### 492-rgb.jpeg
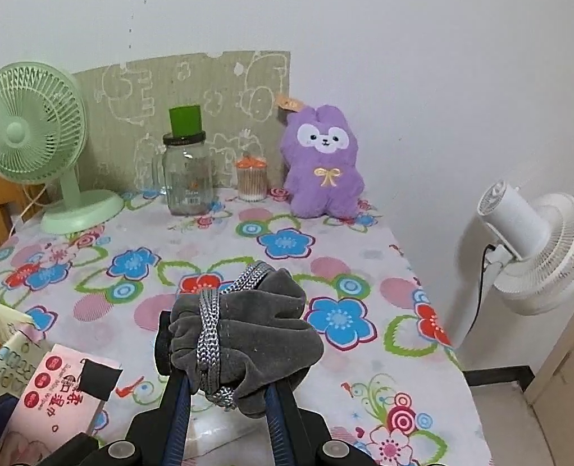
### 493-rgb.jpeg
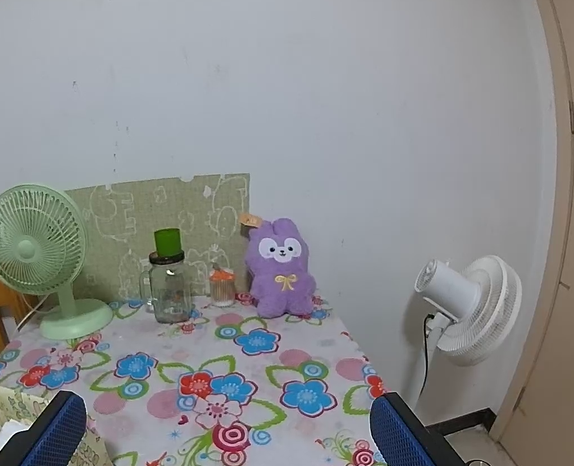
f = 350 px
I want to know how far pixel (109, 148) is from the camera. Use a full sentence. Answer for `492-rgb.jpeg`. The camera is separated from pixel (109, 148) by 662 millimeters.
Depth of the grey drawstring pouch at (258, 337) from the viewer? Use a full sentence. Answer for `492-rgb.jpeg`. Measured from the camera, the grey drawstring pouch at (258, 337) is 115 millimeters away.
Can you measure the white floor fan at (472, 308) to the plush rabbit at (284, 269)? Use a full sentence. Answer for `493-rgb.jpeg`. The white floor fan at (472, 308) and the plush rabbit at (284, 269) sit about 478 millimeters from each other.
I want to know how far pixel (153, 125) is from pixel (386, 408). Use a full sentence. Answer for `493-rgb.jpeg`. A string stretched from pixel (153, 125) to pixel (386, 408) would measure 758 millimeters.
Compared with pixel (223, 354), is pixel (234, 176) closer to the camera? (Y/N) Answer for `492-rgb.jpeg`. N
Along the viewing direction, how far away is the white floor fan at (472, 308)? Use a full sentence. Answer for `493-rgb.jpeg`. From the lens, the white floor fan at (472, 308) is about 752 millimeters away.
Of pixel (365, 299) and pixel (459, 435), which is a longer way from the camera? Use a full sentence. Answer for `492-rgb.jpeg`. Between pixel (365, 299) and pixel (459, 435), the one lying at greater depth is pixel (365, 299).
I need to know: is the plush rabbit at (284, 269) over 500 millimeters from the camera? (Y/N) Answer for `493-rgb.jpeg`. Y
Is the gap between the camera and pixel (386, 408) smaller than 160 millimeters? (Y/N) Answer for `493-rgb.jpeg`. Y
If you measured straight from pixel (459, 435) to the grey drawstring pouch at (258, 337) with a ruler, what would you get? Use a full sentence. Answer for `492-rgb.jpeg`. Going straight from pixel (459, 435) to the grey drawstring pouch at (258, 337) covers 251 millimeters.
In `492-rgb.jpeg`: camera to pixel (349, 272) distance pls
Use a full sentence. The camera is separated from pixel (349, 272) by 457 millimeters.
